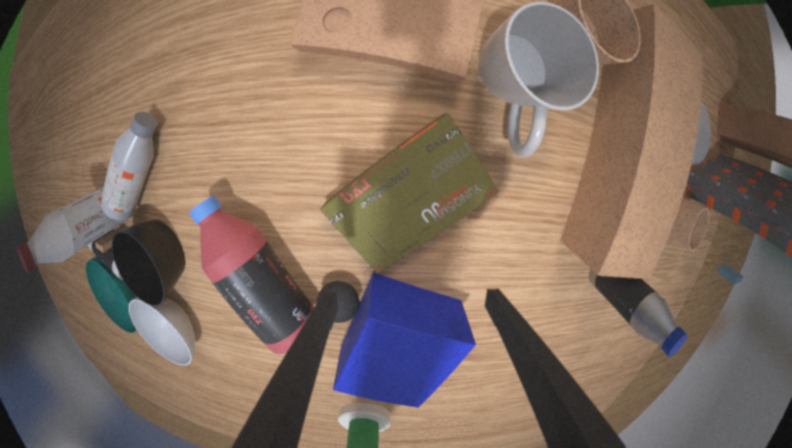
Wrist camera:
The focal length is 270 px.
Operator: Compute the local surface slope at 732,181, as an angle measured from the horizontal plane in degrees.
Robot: 90
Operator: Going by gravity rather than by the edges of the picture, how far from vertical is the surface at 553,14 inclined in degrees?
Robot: 2
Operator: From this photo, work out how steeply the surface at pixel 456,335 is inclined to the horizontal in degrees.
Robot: 89
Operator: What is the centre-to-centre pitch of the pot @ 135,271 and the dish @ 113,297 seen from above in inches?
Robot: 8
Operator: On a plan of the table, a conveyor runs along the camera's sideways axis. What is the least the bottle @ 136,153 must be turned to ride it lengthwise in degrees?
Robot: 44
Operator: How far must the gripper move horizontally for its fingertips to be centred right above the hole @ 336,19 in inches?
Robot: 8
